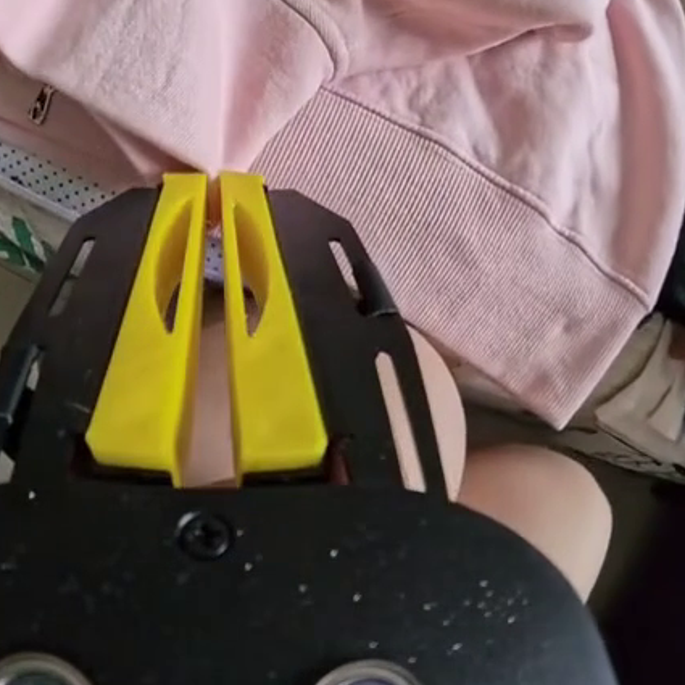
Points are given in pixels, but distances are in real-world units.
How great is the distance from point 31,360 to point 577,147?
247mm

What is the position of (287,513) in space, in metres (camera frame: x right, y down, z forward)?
(-0.006, 0.022, 0.057)

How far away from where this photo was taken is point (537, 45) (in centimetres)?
19.5

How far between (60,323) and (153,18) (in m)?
0.14

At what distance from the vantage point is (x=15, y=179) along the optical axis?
193 millimetres

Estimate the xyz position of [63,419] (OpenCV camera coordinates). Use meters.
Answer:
(-0.040, 0.014, 0.061)

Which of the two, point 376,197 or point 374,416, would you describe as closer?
point 374,416

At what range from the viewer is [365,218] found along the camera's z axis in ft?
0.64

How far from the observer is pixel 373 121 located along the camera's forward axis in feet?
0.62

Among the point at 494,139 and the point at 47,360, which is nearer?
the point at 47,360

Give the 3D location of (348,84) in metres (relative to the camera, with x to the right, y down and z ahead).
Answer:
(0.008, -0.115, 0.183)

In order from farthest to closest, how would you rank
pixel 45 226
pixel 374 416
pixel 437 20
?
pixel 45 226, pixel 437 20, pixel 374 416

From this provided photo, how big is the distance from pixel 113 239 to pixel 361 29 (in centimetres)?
15.8

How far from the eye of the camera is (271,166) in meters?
0.18

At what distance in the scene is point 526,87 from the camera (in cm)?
19.6

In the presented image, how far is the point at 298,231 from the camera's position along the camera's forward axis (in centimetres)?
9.8

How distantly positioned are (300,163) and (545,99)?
0.13 m

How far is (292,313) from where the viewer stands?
8.3cm

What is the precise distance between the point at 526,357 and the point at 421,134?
12.3cm

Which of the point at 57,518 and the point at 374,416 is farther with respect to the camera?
the point at 374,416

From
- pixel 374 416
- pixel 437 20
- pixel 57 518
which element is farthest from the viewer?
pixel 437 20

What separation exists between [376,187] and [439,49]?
0.252ft

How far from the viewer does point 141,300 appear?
77mm
